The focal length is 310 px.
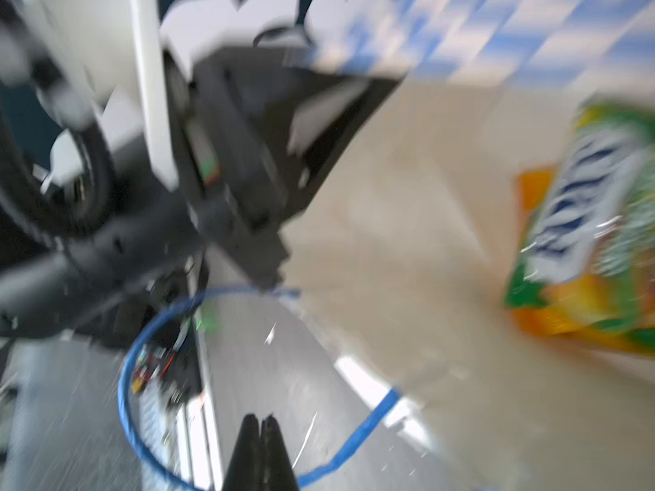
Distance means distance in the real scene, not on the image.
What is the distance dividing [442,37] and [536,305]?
0.725 feet

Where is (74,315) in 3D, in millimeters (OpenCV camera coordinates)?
(-114, 30, 117)

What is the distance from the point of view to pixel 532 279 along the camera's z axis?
0.247m

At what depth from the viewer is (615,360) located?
9.88 inches

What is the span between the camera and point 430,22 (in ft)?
0.300

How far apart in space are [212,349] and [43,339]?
0.286m

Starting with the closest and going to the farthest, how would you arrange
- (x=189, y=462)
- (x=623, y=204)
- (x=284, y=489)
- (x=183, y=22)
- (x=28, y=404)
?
1. (x=284, y=489)
2. (x=623, y=204)
3. (x=189, y=462)
4. (x=183, y=22)
5. (x=28, y=404)

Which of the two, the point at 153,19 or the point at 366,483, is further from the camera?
the point at 366,483

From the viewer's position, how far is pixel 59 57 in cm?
7.4

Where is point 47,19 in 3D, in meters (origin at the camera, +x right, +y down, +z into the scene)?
(-0.073, -0.056, 0.069)

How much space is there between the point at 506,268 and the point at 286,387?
238 millimetres

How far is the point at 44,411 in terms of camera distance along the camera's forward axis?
1.527 ft

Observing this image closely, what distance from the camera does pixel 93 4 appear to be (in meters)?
0.070

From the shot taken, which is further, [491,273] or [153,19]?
[491,273]

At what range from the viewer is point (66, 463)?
0.400 metres

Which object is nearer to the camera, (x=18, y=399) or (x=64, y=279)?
(x=64, y=279)

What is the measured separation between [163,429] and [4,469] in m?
0.435

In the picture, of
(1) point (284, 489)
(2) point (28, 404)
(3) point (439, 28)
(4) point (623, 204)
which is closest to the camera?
(1) point (284, 489)

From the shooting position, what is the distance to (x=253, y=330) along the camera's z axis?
0.372m

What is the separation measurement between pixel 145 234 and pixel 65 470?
55.5 centimetres

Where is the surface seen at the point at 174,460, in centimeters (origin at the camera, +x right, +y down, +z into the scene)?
(-18.9, 25.2, 33.9)

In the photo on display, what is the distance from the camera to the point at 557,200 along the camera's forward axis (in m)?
0.233

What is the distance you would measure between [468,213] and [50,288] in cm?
34.0
